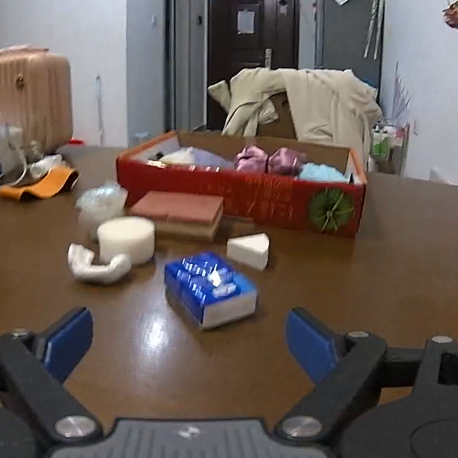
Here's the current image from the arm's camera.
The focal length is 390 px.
For this image, determine the depth of the blue tissue pack. Roughly is fine. Tell me briefly. -> Approximately 31 centimetres.
At which pixel can you see a red box, and how far away, in centimeters? -> (241,196), 47 centimetres
depth from camera for the white wedge sponge
Roughly is fine. Tell me briefly. -> Roughly 39 centimetres from the viewpoint.
